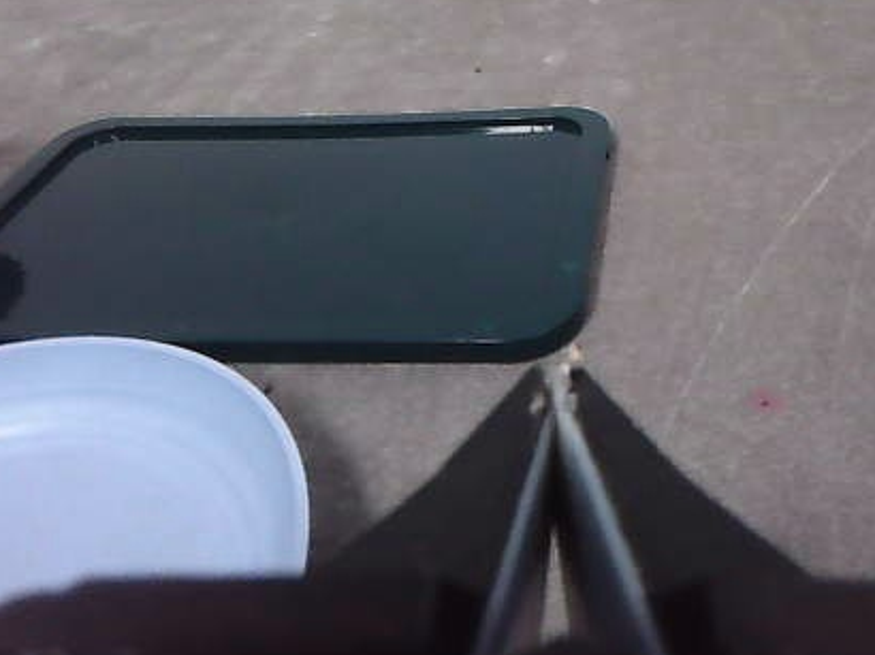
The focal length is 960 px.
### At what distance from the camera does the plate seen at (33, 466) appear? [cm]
29.4

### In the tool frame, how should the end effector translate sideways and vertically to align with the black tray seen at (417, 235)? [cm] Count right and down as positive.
[-5.4, 7.3]

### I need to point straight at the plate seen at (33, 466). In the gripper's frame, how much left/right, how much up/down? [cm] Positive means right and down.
[-15.9, 10.8]

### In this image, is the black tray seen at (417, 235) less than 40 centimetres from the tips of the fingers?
yes

